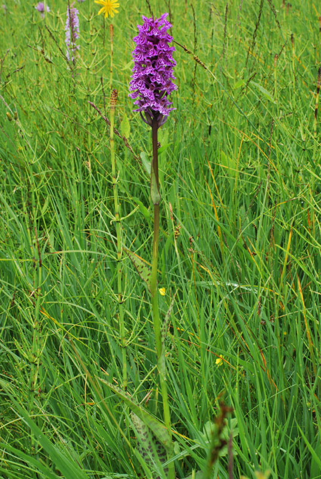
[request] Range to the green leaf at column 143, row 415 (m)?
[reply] 0.526 meters.
